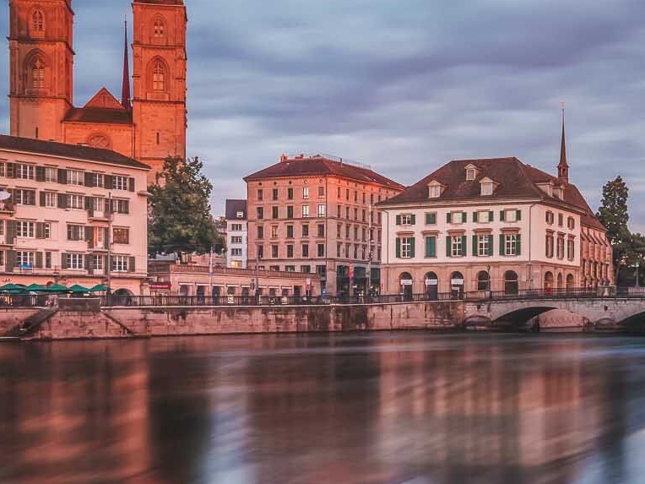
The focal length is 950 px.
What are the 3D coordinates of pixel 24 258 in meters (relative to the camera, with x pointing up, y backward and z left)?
(-1.33, -69.49, 20.98)

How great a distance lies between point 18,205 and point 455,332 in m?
32.9

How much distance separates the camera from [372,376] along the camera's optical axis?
31937mm

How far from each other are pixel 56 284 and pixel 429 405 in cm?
4917

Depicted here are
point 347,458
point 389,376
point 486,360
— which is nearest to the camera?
point 347,458

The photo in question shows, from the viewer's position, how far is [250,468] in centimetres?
1456

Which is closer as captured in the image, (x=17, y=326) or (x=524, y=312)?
(x=17, y=326)

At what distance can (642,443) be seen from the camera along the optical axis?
16.8 m

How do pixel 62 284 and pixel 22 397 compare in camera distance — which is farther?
pixel 62 284

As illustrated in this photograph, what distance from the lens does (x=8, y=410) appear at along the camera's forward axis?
74.3 ft

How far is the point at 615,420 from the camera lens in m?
20.2

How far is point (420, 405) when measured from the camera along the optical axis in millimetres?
23158

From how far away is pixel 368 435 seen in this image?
18055mm

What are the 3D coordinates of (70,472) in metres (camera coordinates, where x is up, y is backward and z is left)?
(-3.47, -14.38, 3.76)

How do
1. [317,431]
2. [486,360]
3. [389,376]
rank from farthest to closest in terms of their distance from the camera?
[486,360] > [389,376] > [317,431]

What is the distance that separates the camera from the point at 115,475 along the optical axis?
13997 millimetres

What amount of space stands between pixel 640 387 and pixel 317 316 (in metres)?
42.4

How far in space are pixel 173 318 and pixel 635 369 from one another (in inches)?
1344

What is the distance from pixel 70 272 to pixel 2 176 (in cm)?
828

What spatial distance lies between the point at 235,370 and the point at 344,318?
36795mm

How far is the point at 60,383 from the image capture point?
97.8 feet

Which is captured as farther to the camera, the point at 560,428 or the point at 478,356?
the point at 478,356

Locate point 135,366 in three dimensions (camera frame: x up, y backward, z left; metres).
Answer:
(-4.89, -37.54, 7.24)
